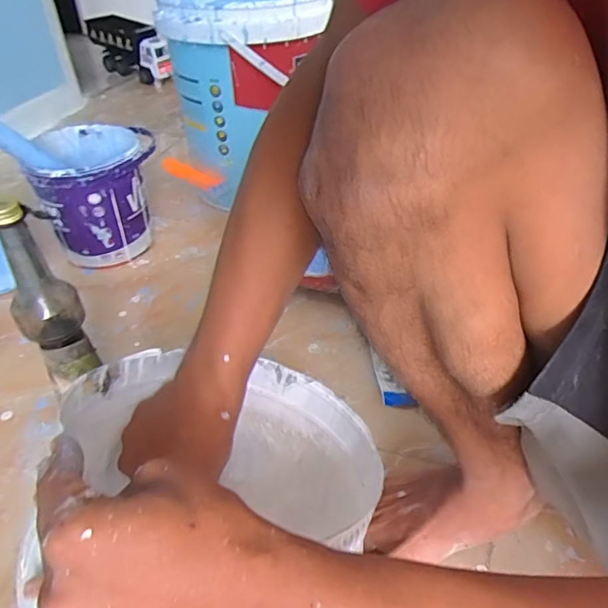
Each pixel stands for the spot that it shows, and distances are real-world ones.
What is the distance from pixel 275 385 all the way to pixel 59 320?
25.5cm

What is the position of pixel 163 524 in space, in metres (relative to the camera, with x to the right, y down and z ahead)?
(-0.062, 0.097, 0.218)

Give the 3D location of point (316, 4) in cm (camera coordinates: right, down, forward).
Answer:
(2.0, -48.4, 80.2)

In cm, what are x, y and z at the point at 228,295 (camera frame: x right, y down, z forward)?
(-5.6, -0.7, 37.0)

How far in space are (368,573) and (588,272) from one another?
174mm

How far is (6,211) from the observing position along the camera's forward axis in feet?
1.500

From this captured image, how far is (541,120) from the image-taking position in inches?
7.42

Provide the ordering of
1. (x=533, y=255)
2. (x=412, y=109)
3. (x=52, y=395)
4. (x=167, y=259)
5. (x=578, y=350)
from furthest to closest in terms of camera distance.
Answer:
1. (x=167, y=259)
2. (x=52, y=395)
3. (x=578, y=350)
4. (x=533, y=255)
5. (x=412, y=109)

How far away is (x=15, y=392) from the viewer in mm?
662

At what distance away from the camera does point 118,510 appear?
21.7cm

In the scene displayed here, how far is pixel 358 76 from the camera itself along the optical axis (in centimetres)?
20.3

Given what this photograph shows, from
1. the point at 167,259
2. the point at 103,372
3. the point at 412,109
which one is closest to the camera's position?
the point at 412,109

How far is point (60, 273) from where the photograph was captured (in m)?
0.856

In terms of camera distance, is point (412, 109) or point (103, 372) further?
point (103, 372)

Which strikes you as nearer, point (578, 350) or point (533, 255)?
point (533, 255)

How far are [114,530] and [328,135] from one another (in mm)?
193

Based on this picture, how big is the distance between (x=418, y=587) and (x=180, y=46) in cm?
86.7

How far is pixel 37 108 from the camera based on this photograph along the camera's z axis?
1389mm

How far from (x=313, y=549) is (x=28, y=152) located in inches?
29.52

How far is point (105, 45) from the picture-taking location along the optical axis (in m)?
1.726

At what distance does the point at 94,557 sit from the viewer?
20.7 centimetres

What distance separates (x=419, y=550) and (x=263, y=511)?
0.155 m

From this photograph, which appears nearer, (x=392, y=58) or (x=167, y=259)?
(x=392, y=58)
